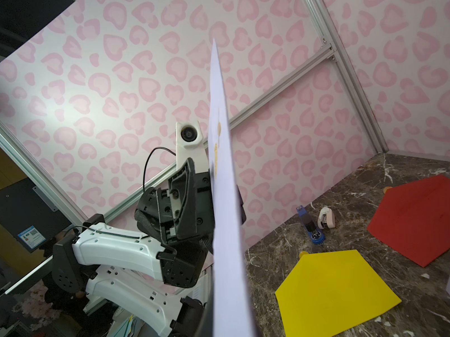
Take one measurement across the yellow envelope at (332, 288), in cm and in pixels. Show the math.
Actual size ≈ 21.9 cm
Opposite edges: (280, 312), (374, 270)
Size in pixels = √((374 − 280)² + (312 − 270)²) = 103 px
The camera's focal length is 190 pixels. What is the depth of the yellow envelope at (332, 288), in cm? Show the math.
Distance = focal length × actual size / size in pixels = 190 × 21.9 / 103 = 40.4 cm
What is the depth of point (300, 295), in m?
0.440
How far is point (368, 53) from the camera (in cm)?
55.8
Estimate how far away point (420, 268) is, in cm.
34.8
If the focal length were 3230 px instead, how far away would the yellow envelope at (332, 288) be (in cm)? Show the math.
Distance = focal length × actual size / size in pixels = 3230 × 21.9 / 103 = 686.8 cm
